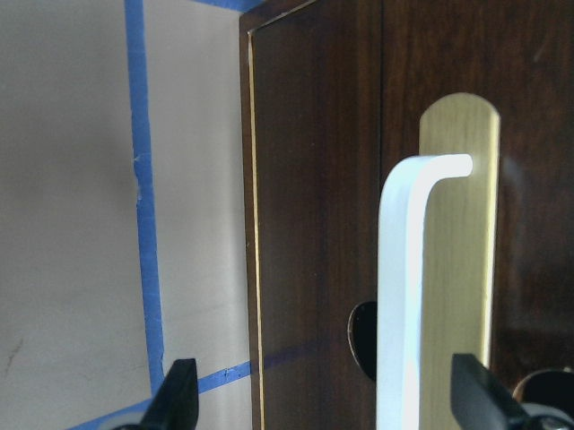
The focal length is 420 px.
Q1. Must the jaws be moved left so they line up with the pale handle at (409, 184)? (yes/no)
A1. No.

